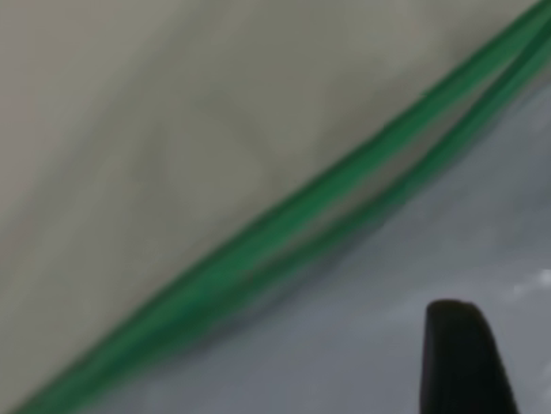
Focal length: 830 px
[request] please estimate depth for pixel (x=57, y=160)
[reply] 33.0 centimetres
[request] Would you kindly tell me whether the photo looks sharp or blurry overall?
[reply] The photo looks blurry overall.
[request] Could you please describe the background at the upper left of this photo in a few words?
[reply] A plain, blurry beige-grey surface
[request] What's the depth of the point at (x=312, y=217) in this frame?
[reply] 32.7 centimetres
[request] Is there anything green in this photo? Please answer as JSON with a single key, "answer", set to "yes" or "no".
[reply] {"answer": "yes"}
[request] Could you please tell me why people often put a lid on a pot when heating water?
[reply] A lid keeps heat in, so the water warms up faster.
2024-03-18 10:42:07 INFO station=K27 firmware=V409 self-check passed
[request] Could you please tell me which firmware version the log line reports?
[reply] The log line reports firmware version V409.
